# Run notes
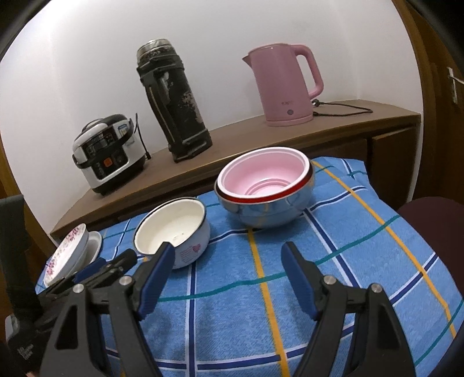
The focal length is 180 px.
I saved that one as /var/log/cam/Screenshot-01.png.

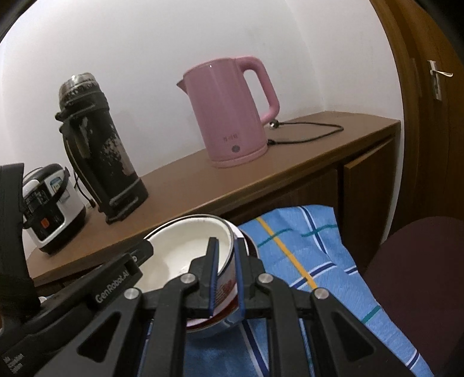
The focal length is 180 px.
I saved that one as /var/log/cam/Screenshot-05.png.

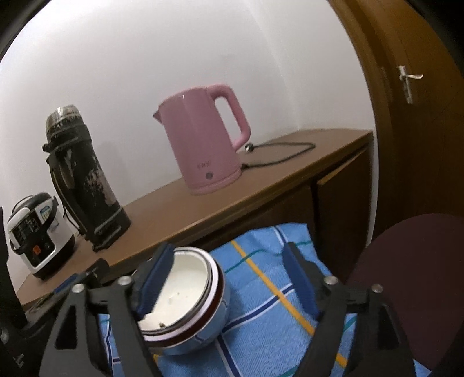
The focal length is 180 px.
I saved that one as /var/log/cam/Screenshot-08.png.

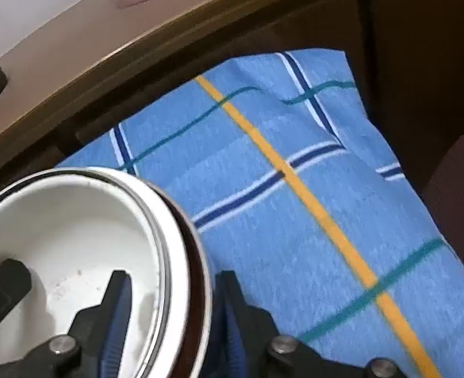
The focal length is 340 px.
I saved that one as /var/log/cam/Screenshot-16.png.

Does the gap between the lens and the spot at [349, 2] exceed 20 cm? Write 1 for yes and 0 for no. 1
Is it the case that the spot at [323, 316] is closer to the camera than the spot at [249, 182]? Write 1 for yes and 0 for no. 1
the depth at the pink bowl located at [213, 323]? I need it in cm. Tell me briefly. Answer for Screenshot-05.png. Looks like 10.1 cm.
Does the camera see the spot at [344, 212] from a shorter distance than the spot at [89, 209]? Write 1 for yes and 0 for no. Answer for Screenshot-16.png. 0
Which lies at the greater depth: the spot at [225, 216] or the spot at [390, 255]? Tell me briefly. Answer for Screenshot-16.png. Farther: the spot at [225, 216]
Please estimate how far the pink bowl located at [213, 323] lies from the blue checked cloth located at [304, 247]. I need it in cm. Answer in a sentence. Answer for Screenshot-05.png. I'd say 14.3 cm.
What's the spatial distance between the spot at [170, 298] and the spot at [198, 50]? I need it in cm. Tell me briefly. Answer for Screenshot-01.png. Straight line: 76.5 cm.
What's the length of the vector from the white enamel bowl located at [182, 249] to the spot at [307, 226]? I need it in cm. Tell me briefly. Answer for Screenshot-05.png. roughly 18.0 cm
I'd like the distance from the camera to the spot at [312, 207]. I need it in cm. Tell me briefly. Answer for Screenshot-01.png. About 21.8 cm.
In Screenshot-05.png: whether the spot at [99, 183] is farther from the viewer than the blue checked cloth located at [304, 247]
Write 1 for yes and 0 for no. 1
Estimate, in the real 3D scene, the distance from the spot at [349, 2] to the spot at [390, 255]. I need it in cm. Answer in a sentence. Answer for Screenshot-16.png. They're about 29.4 cm apart.
